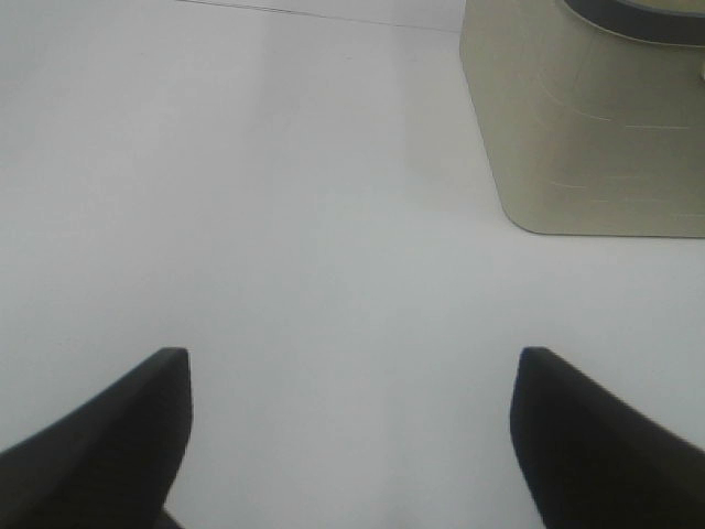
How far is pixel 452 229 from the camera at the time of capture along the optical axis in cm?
46.0

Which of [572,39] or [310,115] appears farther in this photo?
[310,115]

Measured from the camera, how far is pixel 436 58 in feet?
2.065

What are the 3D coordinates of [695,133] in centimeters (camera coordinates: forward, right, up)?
(37.8, 23.3, 7.6)

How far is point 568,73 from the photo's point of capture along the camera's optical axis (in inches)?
14.00

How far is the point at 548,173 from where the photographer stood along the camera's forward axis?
16.32 inches

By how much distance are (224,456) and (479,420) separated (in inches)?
6.34

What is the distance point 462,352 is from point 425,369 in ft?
0.100

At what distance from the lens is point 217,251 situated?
430 millimetres

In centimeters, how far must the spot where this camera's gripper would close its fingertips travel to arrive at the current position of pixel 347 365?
25.9

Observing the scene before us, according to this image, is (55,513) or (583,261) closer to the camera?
(55,513)

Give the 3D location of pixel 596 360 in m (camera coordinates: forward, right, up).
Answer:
(0.390, 0.171, -0.081)

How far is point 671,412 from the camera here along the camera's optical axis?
369 mm

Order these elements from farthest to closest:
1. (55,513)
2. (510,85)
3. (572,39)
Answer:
(510,85) > (572,39) > (55,513)

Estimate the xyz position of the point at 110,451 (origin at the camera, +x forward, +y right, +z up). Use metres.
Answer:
(0.083, -0.036, -0.031)

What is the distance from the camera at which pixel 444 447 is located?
0.344 m

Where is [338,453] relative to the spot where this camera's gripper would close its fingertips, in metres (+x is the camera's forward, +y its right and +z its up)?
(0.217, -0.009, -0.095)

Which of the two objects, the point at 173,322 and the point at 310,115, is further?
the point at 310,115

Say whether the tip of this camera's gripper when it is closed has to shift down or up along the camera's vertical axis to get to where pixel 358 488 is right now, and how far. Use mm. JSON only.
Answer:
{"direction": "down", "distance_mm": 111}

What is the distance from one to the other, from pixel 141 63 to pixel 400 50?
0.283 metres

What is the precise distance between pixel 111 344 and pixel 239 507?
14.1 cm

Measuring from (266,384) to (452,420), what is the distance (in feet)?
0.403

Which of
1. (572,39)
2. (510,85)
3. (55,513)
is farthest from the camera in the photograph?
(510,85)

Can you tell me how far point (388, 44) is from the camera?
25.24 inches

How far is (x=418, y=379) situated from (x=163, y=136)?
323 mm

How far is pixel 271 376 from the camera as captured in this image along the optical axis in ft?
1.203

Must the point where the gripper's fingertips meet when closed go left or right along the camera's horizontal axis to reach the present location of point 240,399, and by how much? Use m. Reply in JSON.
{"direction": "left", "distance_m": 0.072}
